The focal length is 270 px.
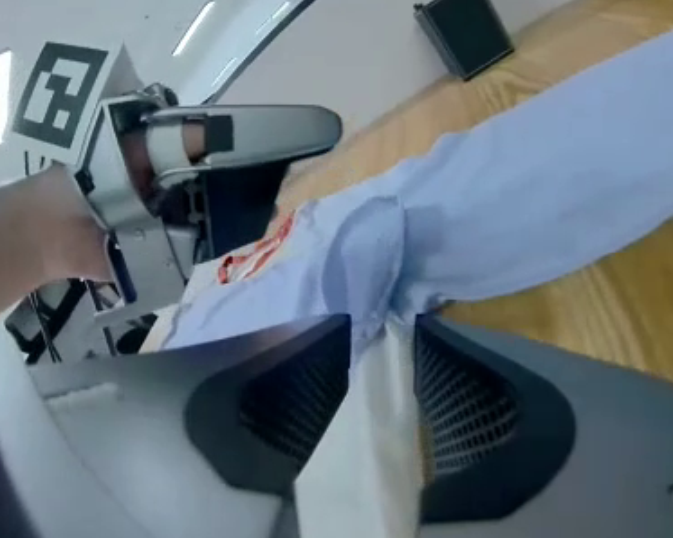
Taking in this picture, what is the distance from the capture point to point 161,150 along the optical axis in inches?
4.60

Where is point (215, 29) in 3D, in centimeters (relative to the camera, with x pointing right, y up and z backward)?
(-239.3, 397.1, -350.3)

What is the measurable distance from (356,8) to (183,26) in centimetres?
548.7

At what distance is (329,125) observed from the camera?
0.14 m

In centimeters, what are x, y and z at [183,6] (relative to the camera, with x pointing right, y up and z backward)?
(-280.8, 395.6, -291.2)

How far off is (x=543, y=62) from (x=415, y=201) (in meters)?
0.26

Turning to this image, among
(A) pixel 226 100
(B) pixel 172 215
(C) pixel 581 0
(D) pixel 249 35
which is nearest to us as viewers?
(B) pixel 172 215

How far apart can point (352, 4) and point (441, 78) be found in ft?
0.65

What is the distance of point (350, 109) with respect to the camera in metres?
0.44

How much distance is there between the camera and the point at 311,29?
34.3cm

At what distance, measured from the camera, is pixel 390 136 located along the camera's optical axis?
37.8 cm

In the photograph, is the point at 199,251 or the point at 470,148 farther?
the point at 470,148

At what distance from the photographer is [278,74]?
419 mm

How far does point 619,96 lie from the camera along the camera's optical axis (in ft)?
0.35

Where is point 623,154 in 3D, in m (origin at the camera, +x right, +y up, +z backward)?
(0.173, 0.057, -0.099)

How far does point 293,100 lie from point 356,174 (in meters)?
0.23

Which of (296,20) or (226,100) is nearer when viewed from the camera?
(296,20)

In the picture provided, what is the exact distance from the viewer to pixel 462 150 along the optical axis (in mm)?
210

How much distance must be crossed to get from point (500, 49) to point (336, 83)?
28.7 centimetres

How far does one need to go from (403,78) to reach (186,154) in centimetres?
41.1

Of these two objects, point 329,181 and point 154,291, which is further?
point 329,181

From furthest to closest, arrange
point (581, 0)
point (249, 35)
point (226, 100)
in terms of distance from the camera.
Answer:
point (249, 35) > point (226, 100) > point (581, 0)

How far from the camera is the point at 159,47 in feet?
11.42
